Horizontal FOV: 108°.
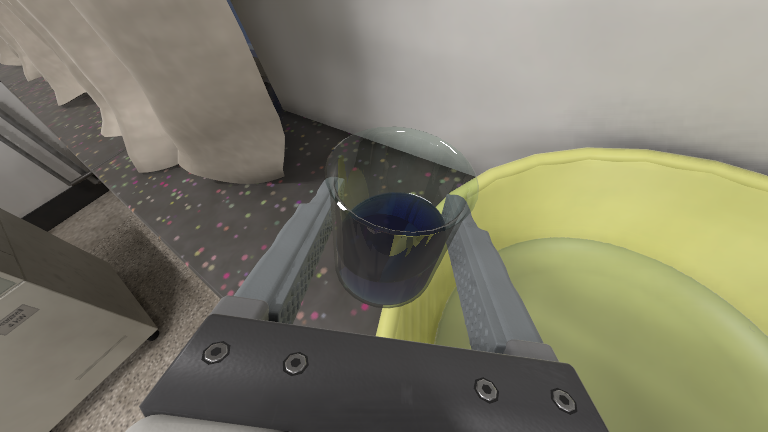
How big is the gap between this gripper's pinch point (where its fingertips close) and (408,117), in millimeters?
281

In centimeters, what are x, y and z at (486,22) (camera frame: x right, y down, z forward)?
(9.6, -18.2, 26.5)

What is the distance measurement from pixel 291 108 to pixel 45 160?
2326 millimetres

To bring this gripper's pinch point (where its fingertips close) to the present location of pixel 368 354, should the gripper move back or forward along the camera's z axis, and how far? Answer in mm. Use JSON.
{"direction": "back", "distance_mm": 110}

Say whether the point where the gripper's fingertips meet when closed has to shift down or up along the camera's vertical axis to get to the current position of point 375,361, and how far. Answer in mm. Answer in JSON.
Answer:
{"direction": "down", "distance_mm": 39}

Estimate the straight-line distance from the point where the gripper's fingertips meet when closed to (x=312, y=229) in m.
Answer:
0.067

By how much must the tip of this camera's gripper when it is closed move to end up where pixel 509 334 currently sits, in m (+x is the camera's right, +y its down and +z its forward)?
(0.029, 0.043, -0.089)

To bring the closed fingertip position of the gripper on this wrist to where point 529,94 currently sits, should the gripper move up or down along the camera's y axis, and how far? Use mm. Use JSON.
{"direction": "up", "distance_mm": 114}

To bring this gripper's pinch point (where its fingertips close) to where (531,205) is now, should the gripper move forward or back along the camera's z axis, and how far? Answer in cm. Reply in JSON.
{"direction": "forward", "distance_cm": 12.1}

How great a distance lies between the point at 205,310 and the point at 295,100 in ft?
4.224

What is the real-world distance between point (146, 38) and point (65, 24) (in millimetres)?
260

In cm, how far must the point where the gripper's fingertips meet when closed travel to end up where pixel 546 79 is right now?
21.7

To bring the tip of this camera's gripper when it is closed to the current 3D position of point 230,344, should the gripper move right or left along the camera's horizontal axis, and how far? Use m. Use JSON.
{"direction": "left", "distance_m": 0.036}

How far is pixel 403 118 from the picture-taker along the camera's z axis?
1.379 ft

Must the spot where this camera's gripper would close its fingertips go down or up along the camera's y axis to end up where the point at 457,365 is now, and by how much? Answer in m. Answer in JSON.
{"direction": "down", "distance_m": 0.041}

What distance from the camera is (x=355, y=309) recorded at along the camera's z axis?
325 mm

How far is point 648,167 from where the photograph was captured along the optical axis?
0.804ft

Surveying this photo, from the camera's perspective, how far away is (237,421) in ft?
0.146

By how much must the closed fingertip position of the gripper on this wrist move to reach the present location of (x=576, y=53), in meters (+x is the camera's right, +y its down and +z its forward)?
(0.159, -0.129, 0.074)

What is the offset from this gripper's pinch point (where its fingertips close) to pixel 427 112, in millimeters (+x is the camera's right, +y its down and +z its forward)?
(54, -131, 217)
